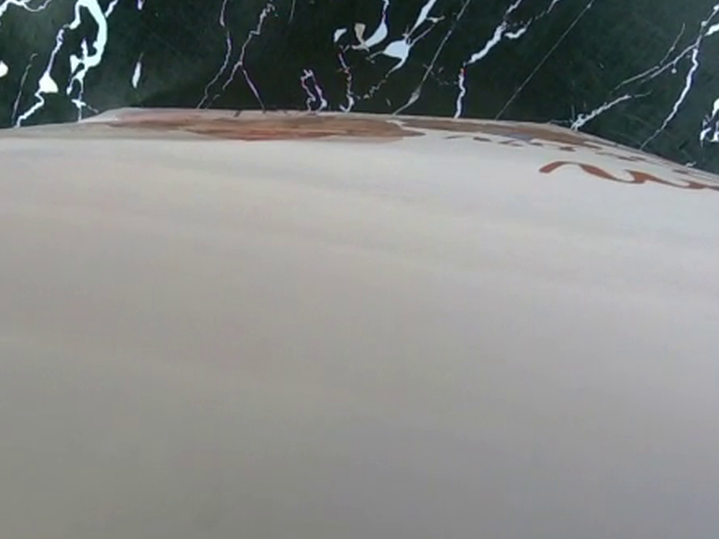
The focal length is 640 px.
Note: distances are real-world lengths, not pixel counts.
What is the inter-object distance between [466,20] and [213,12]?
10.0cm

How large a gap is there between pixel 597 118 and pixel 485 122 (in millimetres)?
45

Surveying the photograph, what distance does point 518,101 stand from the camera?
26.8 centimetres

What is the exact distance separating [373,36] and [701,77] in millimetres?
131

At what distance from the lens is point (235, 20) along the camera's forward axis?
256mm

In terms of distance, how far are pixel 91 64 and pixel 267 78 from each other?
0.074 m

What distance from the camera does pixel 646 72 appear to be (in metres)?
0.265

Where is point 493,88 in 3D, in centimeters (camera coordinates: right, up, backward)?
(5.4, 7.3, -26.6)

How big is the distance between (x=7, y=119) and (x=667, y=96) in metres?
0.277

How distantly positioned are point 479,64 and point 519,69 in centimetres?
1.6

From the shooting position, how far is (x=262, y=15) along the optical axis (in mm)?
256

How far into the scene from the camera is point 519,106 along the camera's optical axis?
26.8 centimetres

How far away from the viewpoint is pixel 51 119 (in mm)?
268

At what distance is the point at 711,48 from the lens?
0.262m

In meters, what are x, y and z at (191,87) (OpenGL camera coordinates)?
(-0.071, 0.076, -0.264)

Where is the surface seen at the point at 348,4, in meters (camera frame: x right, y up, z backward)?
(-0.005, 0.105, -0.255)

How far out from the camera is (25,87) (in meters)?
0.263

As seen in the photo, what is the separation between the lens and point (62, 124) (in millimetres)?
266
